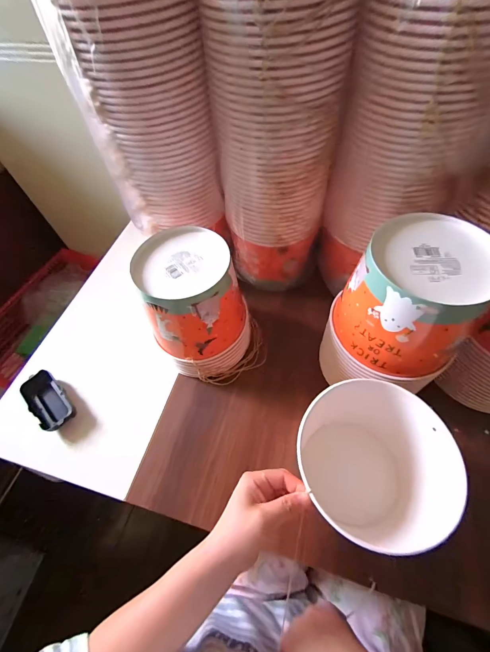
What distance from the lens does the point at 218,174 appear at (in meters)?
0.461

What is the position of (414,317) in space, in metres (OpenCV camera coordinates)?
(0.167, -0.008, 0.290)

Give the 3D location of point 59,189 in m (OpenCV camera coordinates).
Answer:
(-0.658, -0.486, 1.045)

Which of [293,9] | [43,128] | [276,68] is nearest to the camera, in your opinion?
[293,9]

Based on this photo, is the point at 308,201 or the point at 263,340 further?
the point at 263,340

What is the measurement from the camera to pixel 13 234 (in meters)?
0.984

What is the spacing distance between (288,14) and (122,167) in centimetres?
28.1

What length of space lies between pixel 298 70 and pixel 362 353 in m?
0.322

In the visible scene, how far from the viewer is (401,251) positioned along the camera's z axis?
319mm

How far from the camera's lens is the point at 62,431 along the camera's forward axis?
18.54 inches

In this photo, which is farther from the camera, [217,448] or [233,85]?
[217,448]

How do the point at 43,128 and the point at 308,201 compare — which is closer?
the point at 308,201

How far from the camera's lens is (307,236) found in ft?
1.635

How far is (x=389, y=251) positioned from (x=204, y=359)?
0.290m

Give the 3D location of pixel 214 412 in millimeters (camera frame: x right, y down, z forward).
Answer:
(-50, 140, 476)

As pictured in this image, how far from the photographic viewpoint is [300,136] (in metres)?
0.356

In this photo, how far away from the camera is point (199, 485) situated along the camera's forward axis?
42.2 centimetres

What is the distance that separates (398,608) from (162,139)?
710mm

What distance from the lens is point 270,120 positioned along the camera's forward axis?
34.0 cm

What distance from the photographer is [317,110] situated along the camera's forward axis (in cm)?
34.2

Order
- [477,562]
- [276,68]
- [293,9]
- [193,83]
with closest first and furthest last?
[293,9] → [276,68] → [193,83] → [477,562]

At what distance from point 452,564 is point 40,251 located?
1.401 metres

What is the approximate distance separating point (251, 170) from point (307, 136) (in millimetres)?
78
